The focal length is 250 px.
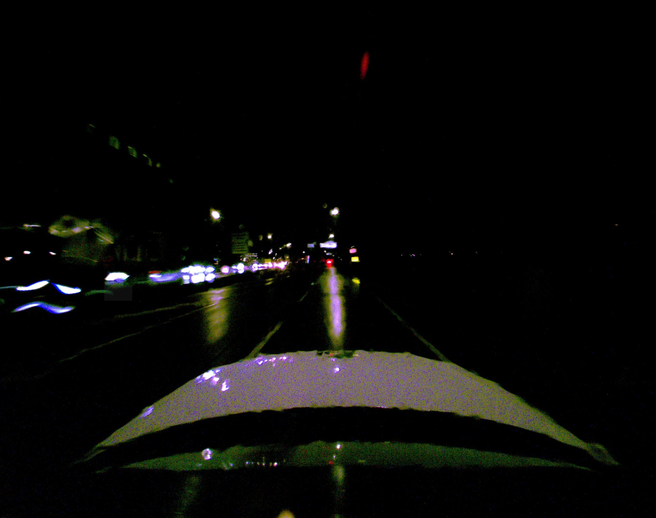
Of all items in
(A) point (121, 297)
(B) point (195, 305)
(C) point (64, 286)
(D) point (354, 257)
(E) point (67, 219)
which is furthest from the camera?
(D) point (354, 257)

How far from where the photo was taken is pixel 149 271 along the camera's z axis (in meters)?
21.1

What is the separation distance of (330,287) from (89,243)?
5327cm

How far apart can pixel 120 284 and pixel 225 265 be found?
804 cm

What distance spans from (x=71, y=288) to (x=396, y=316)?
49.7 feet

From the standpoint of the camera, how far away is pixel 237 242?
22.3 meters

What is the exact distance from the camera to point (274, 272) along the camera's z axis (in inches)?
1321

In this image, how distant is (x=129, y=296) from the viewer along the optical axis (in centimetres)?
991

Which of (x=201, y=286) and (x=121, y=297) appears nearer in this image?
(x=121, y=297)

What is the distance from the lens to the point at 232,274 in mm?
22180

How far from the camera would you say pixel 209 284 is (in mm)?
14460

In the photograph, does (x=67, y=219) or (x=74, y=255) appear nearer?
(x=67, y=219)

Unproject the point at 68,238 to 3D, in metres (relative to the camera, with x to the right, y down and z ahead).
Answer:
(-46.43, -3.34, 43.09)

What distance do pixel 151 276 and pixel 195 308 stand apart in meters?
17.2

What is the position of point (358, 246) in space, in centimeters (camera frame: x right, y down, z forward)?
(367, -146, 3448)

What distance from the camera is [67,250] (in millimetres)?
43206

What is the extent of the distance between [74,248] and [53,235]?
1259 inches

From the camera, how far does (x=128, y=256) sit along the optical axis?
43.5m

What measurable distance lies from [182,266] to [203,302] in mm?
46683

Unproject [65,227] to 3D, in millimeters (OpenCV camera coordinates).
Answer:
(-21276, -2382, 19527)

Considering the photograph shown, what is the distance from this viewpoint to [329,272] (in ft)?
243

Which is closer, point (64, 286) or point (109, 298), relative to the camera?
point (109, 298)

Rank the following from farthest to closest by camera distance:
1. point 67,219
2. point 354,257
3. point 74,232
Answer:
point 74,232
point 354,257
point 67,219
